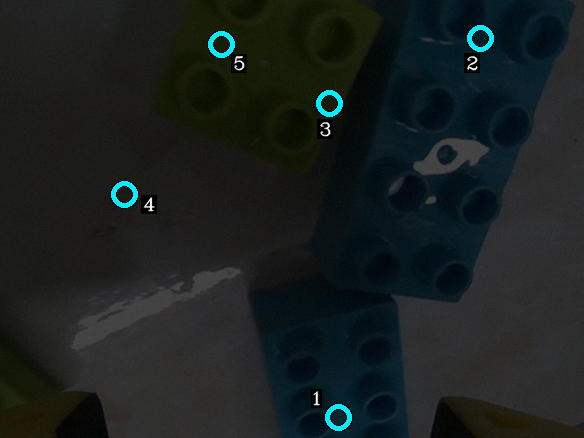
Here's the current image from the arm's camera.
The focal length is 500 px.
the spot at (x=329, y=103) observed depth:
9 cm.
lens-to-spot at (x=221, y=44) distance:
8 cm.
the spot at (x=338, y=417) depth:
12 cm.
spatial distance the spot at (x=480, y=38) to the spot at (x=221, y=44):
5 cm.
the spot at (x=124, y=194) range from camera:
11 cm.
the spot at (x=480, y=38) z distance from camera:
9 cm.
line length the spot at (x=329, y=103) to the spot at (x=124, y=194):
5 cm.
